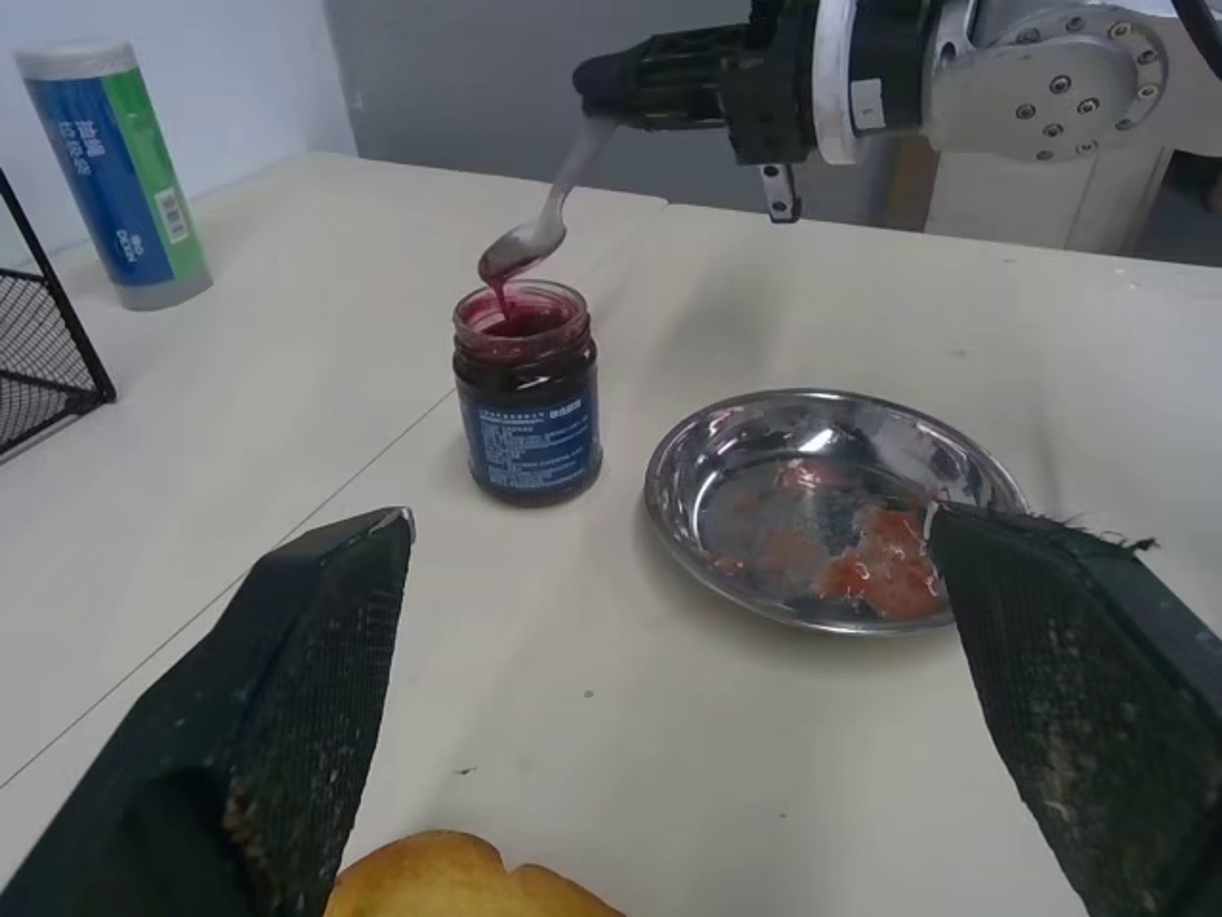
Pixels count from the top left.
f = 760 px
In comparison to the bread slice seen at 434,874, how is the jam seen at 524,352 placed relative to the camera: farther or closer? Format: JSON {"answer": "farther"}
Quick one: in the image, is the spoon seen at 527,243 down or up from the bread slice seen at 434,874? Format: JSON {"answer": "up"}
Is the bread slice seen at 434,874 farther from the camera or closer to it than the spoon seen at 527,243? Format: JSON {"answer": "closer"}
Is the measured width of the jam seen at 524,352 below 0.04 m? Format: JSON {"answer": false}
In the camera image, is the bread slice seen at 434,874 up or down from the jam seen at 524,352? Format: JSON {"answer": "down"}
